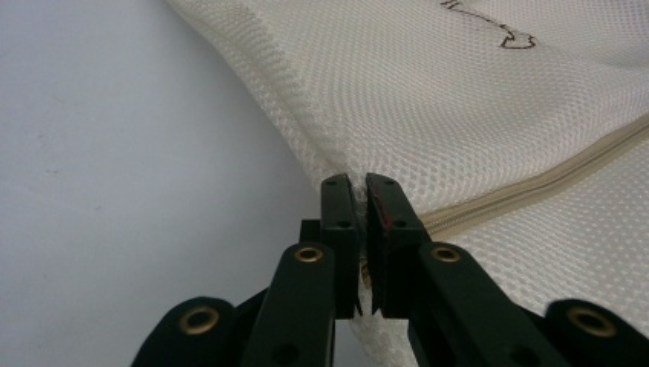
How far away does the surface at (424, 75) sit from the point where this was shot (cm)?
20.9 centimeters
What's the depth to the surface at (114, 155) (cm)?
18.0 centimeters
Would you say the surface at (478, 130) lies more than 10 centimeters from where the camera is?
yes
